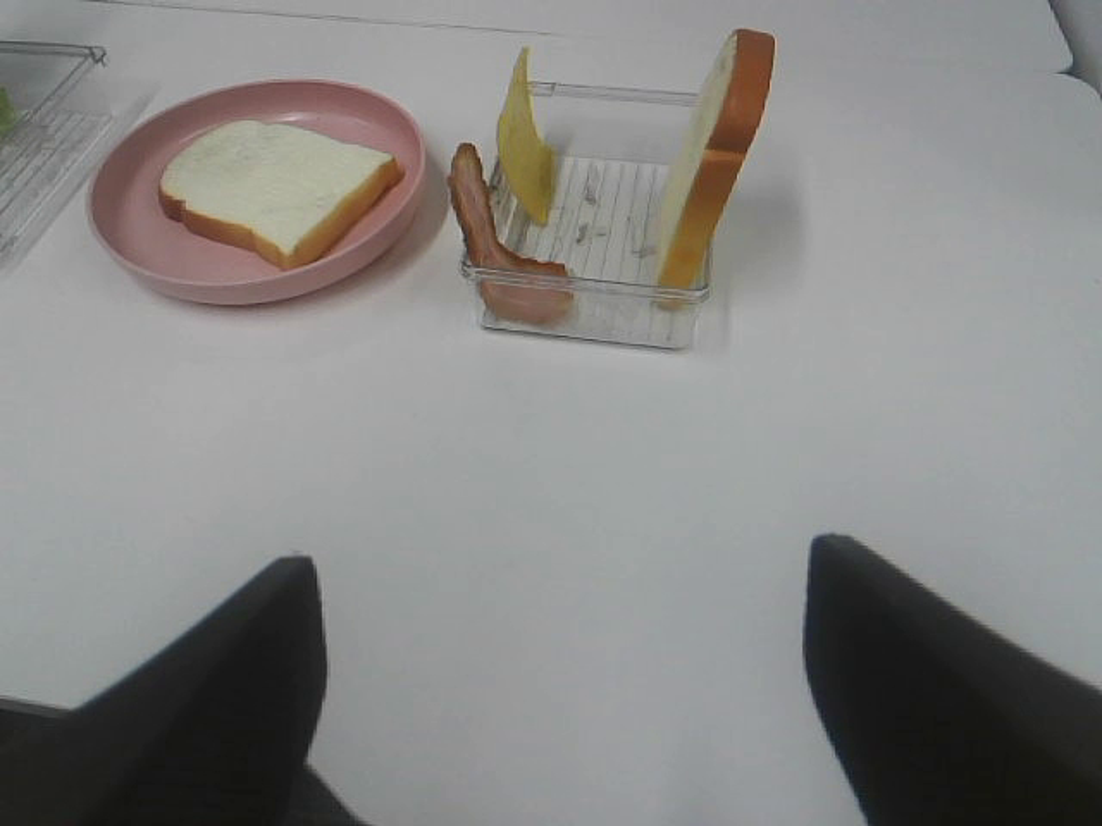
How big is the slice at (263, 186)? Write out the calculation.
Physical size: about 12.5 cm
Opposite edges: (175, 157), (356, 218)
Apparent size = sqrt((356 - 175)^2 + (218 - 157)^2) = 191 px
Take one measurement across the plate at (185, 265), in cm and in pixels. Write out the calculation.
Physical size: about 20.0 cm
Opposite edges: (88, 192), (420, 192)
Apparent size = 420 - 88 = 332 px
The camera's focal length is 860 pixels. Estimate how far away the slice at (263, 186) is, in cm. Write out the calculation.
Depth = focal length * physical size / apparent size = 860 * 12.5 / 191 = 56.3 cm
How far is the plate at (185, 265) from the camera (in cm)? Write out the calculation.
Depth = focal length * physical size / apparent size = 860 * 20.0 / 332 = 51.8 cm
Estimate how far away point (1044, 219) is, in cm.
54.6
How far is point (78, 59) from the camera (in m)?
0.679
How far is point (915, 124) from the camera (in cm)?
61.4
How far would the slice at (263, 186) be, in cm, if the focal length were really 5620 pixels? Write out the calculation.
Depth = focal length * physical size / apparent size = 5620 * 12.5 / 191 = 367.8 cm
